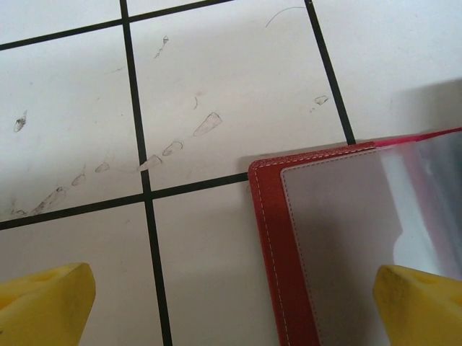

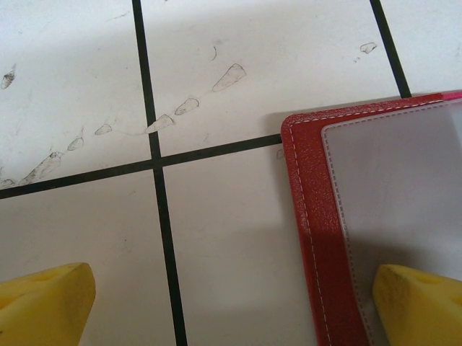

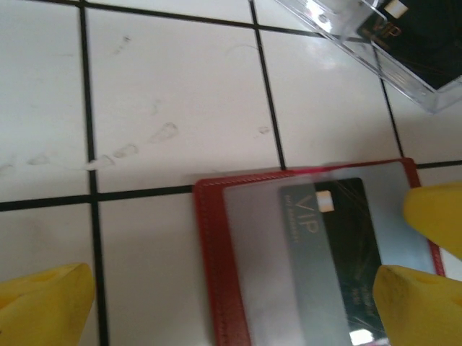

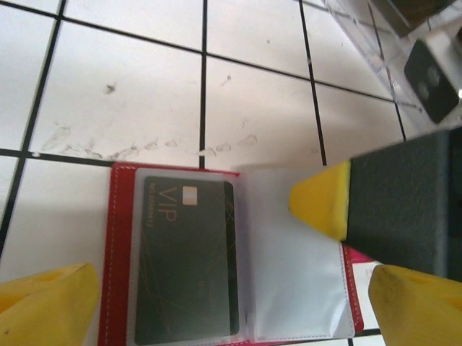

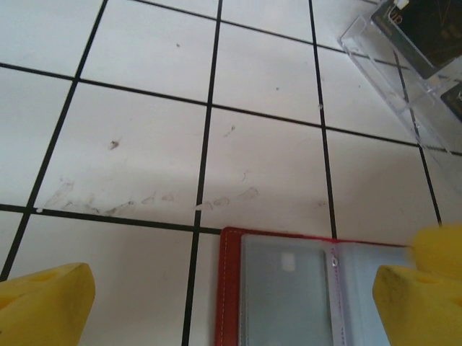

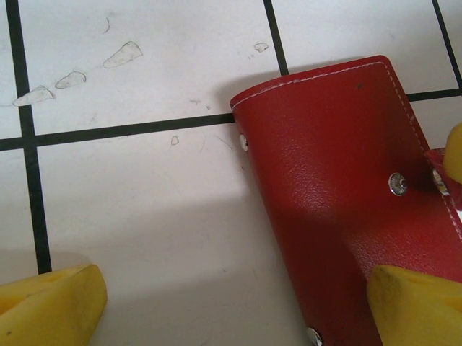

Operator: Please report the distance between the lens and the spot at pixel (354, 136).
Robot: It's about 106 millimeters away.
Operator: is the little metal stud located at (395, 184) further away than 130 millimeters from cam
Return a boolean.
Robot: false
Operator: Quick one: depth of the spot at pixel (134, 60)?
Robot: About 108 millimeters from the camera.
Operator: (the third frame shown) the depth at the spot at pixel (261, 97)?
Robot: About 170 millimeters from the camera.
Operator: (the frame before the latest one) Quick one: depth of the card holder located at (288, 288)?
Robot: Maybe 182 millimeters.
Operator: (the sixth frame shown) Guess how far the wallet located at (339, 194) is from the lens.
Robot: 100 millimeters, roughly.
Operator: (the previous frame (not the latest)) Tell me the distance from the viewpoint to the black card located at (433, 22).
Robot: 258 millimeters, roughly.
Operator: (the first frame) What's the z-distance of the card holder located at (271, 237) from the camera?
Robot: It's roughly 123 millimeters from the lens.
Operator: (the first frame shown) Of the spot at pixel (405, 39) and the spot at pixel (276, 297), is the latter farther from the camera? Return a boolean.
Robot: false
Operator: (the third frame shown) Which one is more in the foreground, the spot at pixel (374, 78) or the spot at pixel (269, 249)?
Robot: the spot at pixel (269, 249)
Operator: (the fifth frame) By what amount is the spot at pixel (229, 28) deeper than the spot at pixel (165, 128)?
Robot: Around 58 millimeters, I think.
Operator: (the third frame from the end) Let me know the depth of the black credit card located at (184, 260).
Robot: It's about 157 millimeters away.
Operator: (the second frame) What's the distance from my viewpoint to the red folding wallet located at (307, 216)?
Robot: Somewhere near 97 millimeters.
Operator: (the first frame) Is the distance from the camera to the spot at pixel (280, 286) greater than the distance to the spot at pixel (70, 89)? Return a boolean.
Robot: false
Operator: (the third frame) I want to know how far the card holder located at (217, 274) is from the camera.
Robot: The depth is 132 millimeters.
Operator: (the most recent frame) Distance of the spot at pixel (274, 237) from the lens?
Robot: Roughly 111 millimeters.
